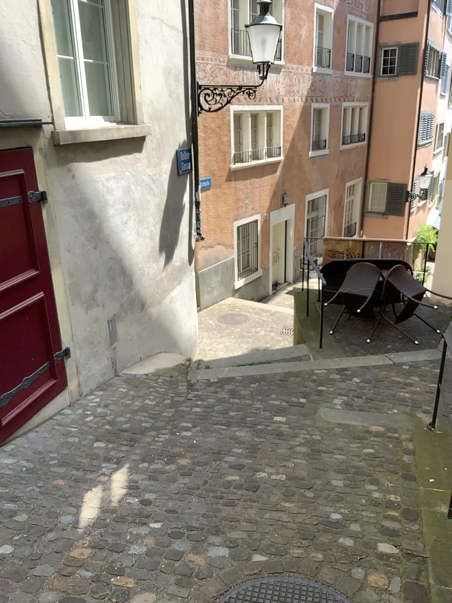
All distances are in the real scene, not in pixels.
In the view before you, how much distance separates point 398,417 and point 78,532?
273 centimetres

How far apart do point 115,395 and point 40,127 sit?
2.32 metres

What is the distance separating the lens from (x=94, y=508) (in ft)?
9.26

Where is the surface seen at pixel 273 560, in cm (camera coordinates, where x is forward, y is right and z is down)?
(240, 22, 124)

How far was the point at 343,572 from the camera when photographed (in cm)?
233

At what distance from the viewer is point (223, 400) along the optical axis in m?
4.59

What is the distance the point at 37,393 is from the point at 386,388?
10.5 ft

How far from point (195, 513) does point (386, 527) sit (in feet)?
3.36

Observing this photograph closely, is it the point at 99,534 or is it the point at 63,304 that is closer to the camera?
the point at 99,534

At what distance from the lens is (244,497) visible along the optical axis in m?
2.95

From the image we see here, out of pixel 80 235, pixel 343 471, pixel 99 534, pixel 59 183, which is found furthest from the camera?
pixel 80 235

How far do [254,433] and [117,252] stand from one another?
2160mm

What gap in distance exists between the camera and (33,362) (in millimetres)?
3748

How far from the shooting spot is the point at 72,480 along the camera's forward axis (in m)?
3.12

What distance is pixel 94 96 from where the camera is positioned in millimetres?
4559

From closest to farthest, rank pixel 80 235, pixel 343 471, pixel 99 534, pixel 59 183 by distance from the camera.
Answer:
pixel 99 534
pixel 343 471
pixel 59 183
pixel 80 235

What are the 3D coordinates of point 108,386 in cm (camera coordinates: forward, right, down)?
(475, -112, 81)

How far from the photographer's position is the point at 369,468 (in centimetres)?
330

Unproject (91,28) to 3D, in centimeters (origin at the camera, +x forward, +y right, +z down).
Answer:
(450, -121, -242)

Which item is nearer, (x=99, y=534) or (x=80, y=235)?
(x=99, y=534)

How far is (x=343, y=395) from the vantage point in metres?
4.74

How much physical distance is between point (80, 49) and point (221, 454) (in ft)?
11.8
